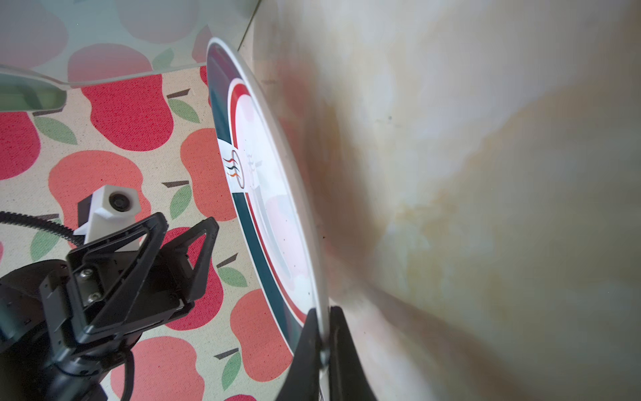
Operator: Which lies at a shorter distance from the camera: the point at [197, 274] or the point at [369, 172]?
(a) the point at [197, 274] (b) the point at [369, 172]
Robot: (b) the point at [369, 172]
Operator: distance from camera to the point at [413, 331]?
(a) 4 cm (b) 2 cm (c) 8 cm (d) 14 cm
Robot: (c) 8 cm
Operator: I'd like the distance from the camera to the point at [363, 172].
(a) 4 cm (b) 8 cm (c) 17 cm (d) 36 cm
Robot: (b) 8 cm
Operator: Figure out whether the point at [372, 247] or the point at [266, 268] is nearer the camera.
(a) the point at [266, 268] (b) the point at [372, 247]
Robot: (b) the point at [372, 247]
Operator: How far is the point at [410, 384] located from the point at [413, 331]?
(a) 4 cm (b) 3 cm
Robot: (b) 3 cm
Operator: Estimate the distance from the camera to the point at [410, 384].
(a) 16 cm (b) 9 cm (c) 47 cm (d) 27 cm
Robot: (b) 9 cm
